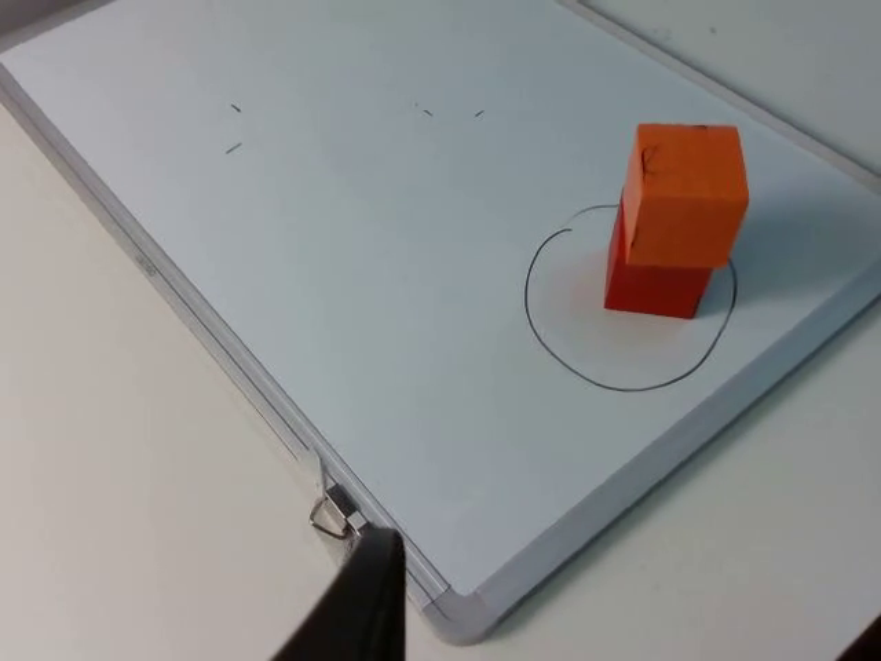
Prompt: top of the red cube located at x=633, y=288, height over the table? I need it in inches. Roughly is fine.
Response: Its top is 2 inches up.

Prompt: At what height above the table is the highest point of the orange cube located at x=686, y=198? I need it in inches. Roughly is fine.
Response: It reaches 4 inches.

